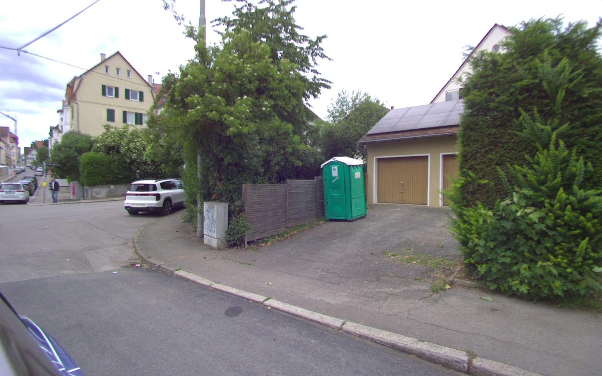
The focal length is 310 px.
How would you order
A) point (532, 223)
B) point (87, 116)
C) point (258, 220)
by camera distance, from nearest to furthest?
point (532, 223) → point (258, 220) → point (87, 116)

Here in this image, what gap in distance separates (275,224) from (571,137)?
664 centimetres

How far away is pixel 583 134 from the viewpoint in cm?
368

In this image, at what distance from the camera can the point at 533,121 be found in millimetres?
3893

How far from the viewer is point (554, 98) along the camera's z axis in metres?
3.80

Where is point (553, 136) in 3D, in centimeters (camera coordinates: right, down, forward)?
(309, -59, 376)

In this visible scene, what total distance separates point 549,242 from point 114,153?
28788 millimetres

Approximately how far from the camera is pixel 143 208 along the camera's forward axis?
1431 centimetres

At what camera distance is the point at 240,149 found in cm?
764

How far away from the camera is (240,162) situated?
802 centimetres

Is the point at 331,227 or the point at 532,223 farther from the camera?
the point at 331,227

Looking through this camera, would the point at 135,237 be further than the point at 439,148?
No

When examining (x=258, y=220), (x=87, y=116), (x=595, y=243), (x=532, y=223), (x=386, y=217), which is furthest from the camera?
(x=87, y=116)

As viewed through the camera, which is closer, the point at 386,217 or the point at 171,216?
the point at 386,217

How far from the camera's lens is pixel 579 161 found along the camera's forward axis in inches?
144

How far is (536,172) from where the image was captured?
152 inches

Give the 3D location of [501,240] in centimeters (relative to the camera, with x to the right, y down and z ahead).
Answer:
(267, 68, 407)

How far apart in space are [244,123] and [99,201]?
2194cm

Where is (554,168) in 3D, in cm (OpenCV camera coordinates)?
(304, -21, 369)

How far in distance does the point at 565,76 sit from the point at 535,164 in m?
1.02

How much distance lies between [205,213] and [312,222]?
150 inches

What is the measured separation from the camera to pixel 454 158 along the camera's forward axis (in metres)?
13.0

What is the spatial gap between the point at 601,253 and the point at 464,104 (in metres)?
2.55
